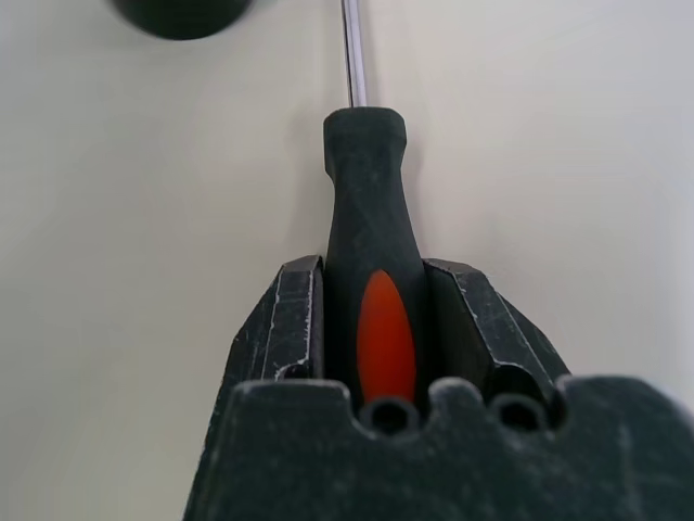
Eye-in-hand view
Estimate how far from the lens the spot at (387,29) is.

About 13.6 cm.

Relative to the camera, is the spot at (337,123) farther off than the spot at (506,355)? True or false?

True.

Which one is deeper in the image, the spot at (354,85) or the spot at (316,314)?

The spot at (354,85).

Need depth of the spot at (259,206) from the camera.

About 11.0 cm.

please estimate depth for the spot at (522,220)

About 11.5 cm.

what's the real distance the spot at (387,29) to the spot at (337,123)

About 4.9 cm.

